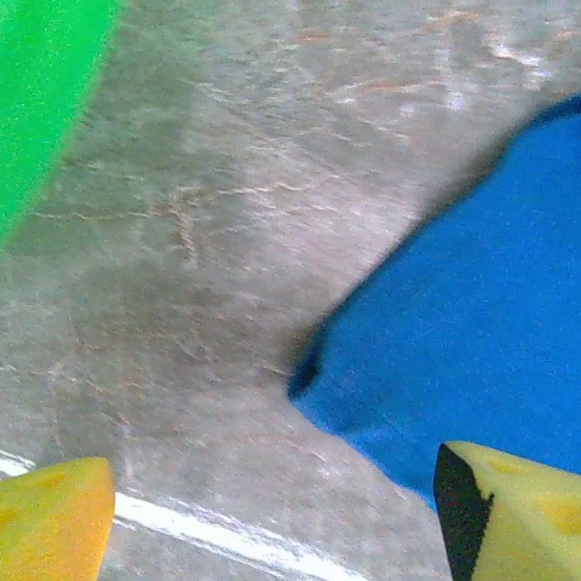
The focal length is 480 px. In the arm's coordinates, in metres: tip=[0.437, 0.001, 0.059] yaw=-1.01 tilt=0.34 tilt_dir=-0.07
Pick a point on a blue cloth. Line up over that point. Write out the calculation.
Blue cloth: at (505, 332)
Where the gripper would land: (241, 382)
Gap right in the image ≈ 0.083 m
Gap up in the image ≈ 0.010 m
Image right, in the arm's axes = (cos(yaw), sin(yaw)) = (cos(-1.01), sin(-1.01)) = (0.532, -0.847)
Image up, in the arm's axes = (-sin(yaw), cos(yaw)) = (0.847, 0.532)
Move = gap right · image right + gap up · image up = 0.083 · (0.532, -0.847) + 0.010 · (0.847, 0.532) = (0.053, -0.065) m
New position = tip + move = (0.437, 0.001) + (0.053, -0.065) = (0.490, -0.064) m
Length of the move = √(0.053² + (-0.065)²) = 0.084 m
Lined up already (within 0.02 m)? 0.084 ≥ 0.02, so no
